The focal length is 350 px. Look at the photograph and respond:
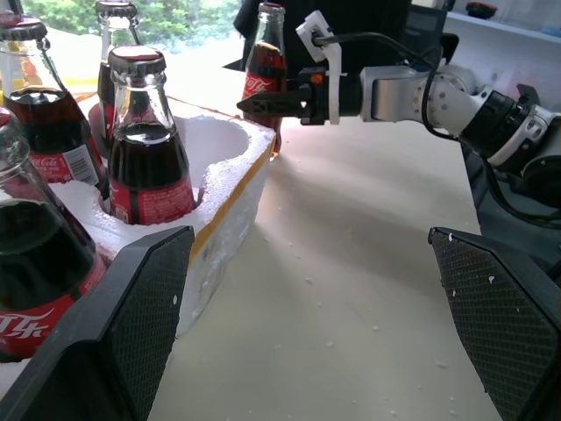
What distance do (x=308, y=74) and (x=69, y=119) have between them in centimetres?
24.9

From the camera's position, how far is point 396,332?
277mm

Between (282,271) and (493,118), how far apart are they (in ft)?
0.824

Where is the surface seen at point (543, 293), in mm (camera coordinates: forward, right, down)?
(64, 49, 15)

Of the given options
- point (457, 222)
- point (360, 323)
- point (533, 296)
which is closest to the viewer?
point (533, 296)

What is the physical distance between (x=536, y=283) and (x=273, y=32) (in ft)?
1.205

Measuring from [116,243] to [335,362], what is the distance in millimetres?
171

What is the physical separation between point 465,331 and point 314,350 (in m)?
0.189

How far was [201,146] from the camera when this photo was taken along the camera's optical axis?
0.293m

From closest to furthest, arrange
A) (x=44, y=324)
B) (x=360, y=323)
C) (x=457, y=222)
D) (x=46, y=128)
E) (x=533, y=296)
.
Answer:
(x=533, y=296), (x=44, y=324), (x=46, y=128), (x=360, y=323), (x=457, y=222)

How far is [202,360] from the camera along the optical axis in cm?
23.8

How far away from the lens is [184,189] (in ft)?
0.697

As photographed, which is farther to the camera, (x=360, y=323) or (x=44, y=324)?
(x=360, y=323)

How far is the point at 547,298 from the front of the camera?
6.3 cm

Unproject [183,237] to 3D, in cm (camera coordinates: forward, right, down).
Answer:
(9.4, -2.6, 0.7)

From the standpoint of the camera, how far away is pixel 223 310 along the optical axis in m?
0.271

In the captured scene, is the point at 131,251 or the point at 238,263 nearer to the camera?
the point at 131,251

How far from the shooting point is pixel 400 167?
19.34 inches

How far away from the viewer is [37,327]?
13.9 cm

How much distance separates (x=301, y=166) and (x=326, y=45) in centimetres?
14.7

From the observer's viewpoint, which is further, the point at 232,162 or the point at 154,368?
the point at 232,162

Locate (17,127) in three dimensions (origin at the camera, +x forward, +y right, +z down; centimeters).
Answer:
(11.7, -9.0, -2.9)

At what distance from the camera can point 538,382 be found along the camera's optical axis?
0.197 feet
